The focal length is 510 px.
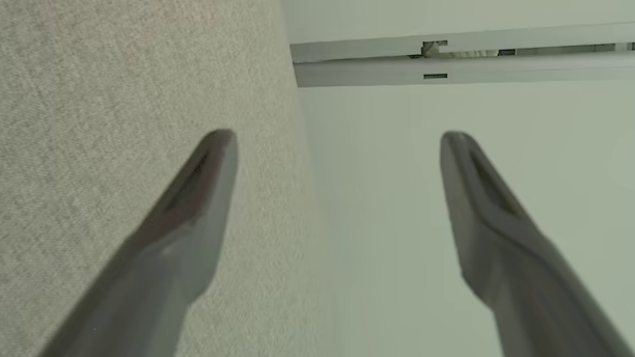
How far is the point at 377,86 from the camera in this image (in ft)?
2.496

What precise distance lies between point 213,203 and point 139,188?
0.461 ft

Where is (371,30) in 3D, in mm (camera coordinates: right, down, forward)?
(79, -212, 703)

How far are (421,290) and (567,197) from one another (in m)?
0.325

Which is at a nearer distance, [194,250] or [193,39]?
[194,250]

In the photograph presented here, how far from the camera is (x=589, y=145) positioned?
2.484 ft

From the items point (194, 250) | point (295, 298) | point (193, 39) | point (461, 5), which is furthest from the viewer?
point (461, 5)

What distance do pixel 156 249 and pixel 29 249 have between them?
4.43 inches

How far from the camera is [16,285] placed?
0.532ft

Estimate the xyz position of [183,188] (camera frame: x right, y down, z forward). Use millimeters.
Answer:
(-24, 2, 91)

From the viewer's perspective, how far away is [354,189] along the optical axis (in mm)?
881

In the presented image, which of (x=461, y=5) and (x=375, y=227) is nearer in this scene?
(x=461, y=5)

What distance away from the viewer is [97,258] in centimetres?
19.5

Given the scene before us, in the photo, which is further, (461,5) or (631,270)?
(631,270)

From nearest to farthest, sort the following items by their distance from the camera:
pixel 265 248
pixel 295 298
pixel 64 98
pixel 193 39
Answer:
1. pixel 64 98
2. pixel 193 39
3. pixel 265 248
4. pixel 295 298

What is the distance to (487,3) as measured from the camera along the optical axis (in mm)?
650

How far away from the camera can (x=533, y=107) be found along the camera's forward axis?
0.736 meters

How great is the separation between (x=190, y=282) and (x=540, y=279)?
0.174 feet

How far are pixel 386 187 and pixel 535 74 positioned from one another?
30.0 centimetres

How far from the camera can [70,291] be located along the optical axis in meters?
0.183

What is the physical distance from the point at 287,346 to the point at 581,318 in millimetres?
345

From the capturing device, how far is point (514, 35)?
26.52 inches

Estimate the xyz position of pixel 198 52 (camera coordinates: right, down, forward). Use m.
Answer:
(-0.061, -0.066, 0.258)
